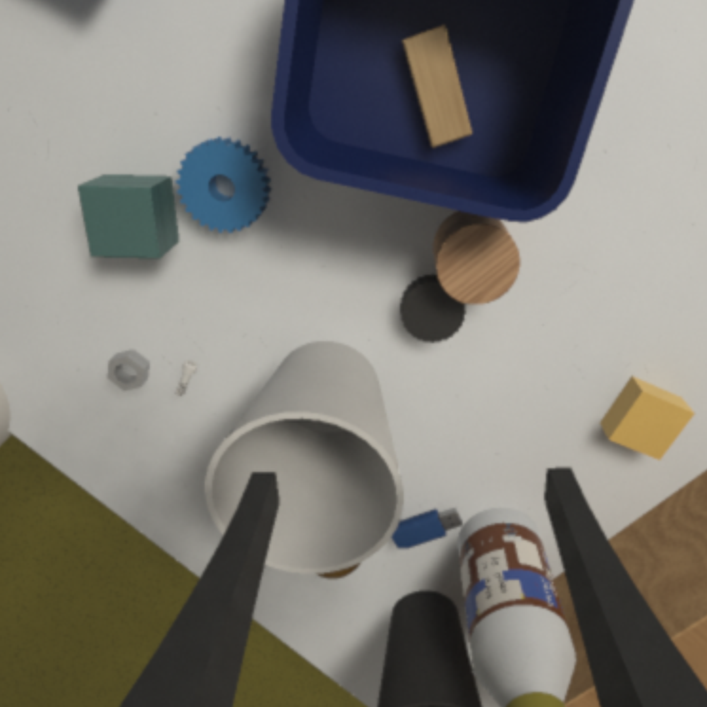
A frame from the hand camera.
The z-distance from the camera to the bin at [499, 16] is 291mm.
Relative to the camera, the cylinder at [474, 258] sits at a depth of 305mm.
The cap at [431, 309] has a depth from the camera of 339mm.
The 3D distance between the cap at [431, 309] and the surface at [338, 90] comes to 114mm.
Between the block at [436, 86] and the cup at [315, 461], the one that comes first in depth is the block.
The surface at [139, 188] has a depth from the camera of 304mm.
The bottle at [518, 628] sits 317mm from the camera.
